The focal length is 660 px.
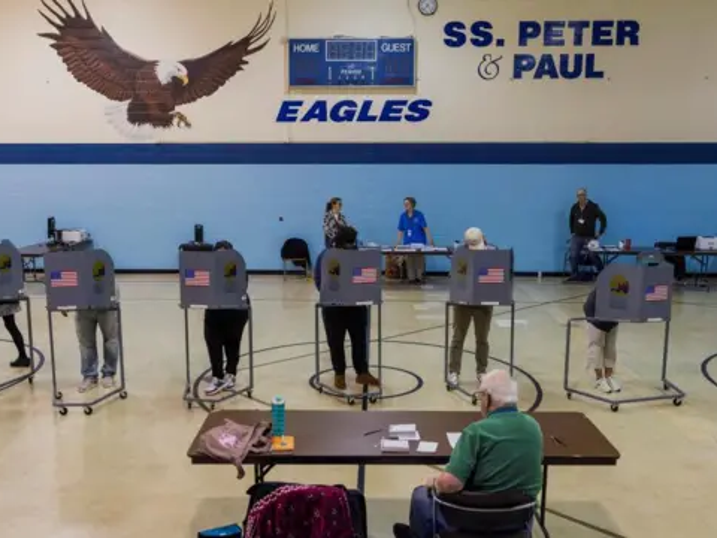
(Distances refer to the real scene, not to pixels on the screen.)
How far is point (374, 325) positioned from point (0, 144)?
27.5ft

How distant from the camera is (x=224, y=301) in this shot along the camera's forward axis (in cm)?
564

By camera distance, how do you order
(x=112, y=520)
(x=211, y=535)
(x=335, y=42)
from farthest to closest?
(x=335, y=42) > (x=112, y=520) > (x=211, y=535)

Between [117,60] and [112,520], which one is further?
[117,60]

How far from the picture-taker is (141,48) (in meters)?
12.1

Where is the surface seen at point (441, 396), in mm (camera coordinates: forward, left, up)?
(6000, -748, -1152)

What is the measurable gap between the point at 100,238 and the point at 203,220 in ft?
6.57

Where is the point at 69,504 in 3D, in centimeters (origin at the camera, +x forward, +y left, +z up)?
(408, 178, -145)

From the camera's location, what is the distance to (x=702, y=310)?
979cm

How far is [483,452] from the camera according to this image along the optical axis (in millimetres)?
2709

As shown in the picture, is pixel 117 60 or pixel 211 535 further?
pixel 117 60

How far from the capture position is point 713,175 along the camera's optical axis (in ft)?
40.0

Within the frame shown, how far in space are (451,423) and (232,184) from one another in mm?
9636

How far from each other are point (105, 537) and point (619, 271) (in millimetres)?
4301

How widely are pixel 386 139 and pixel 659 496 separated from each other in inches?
356

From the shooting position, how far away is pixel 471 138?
40.1 feet

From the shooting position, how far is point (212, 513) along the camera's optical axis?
396 centimetres

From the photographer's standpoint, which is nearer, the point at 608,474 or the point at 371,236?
the point at 608,474

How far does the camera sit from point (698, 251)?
11276 mm

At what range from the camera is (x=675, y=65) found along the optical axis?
11.9m

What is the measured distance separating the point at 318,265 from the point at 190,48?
311 inches

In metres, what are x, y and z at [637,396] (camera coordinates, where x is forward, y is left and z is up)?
(6.00, -2.51, -1.15)

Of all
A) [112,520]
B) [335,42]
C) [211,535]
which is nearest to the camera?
[211,535]
